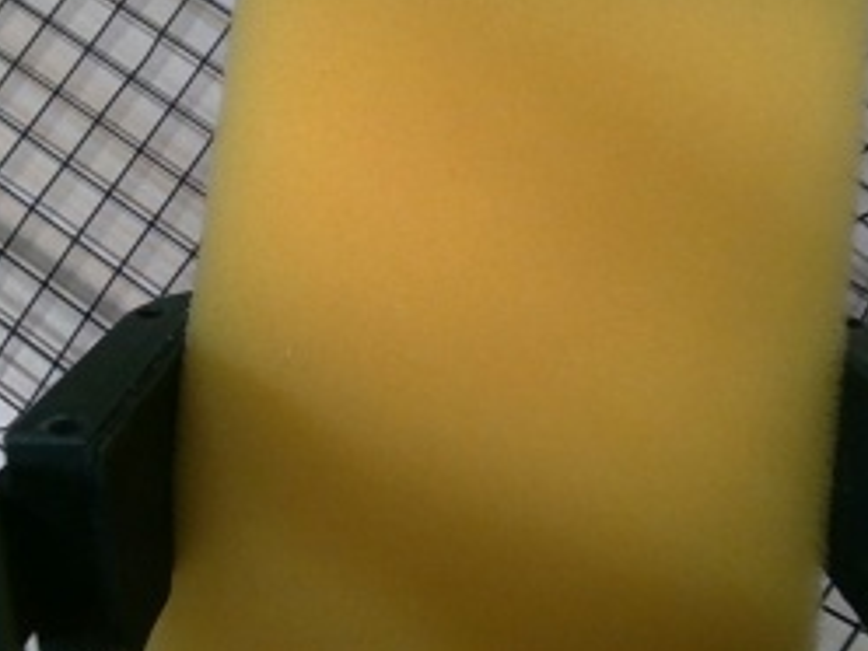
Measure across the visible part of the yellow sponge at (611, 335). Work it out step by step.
Physical span ≈ 6.7 cm
Edge pixels: (198, 297), (839, 356)
Span in pixels = sqrt((839 - 198)^2 + (356 - 297)^2) = 644 px
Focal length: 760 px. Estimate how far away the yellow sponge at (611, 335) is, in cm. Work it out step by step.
Depth = focal length * physical span / span in pixels = 760 * 6.7 / 644 = 7.9 cm
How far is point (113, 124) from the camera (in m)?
0.181
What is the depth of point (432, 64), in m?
0.077
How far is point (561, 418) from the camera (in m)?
0.077
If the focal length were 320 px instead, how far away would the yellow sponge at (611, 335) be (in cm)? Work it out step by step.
Depth = focal length * physical span / span in pixels = 320 * 6.7 / 644 = 3.3 cm
